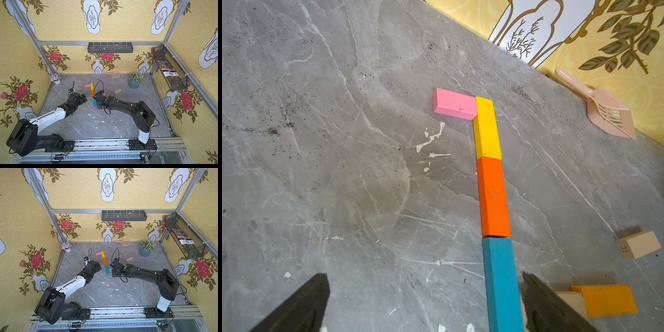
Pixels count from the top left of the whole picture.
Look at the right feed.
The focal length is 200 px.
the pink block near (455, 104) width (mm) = 32
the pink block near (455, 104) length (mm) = 64
